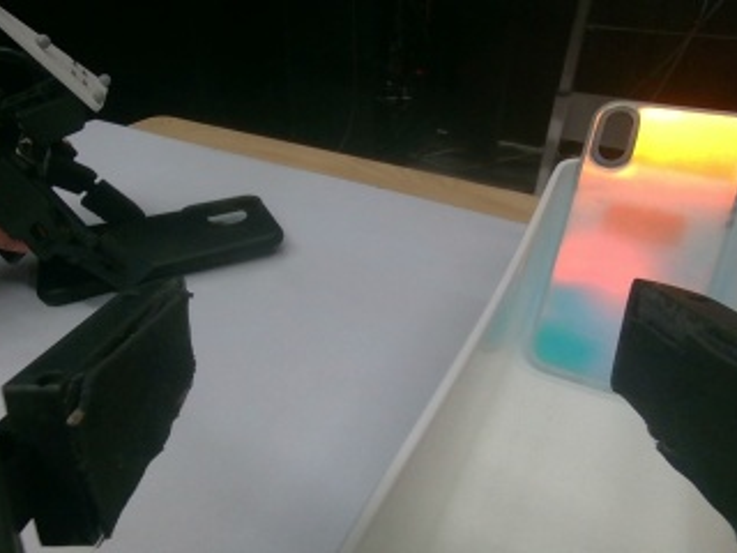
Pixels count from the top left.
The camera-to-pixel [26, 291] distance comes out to 328 mm.
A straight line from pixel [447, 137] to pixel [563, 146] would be 480 mm long.
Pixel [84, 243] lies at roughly 287 mm from the camera.
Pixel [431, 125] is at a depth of 2131 mm.
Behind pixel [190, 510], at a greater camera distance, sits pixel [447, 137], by 1876 mm.
